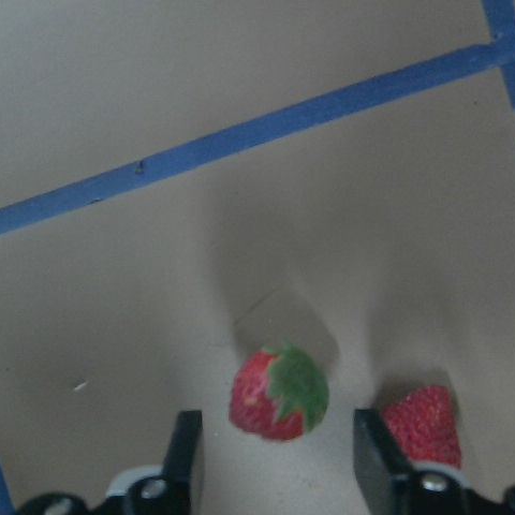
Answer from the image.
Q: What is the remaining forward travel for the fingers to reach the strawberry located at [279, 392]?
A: About 0.007 m.
